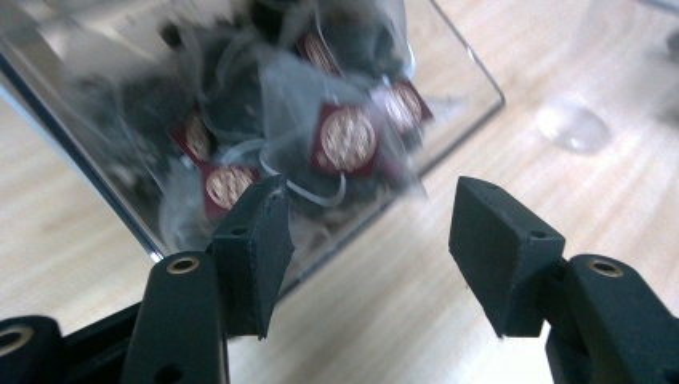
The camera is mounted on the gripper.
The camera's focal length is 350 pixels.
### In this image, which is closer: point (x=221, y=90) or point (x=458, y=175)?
Point (x=221, y=90)

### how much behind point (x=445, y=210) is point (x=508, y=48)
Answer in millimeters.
Approximately 87 millimeters

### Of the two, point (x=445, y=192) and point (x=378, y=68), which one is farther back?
Point (x=445, y=192)

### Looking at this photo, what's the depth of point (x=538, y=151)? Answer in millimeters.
Approximately 220 millimeters

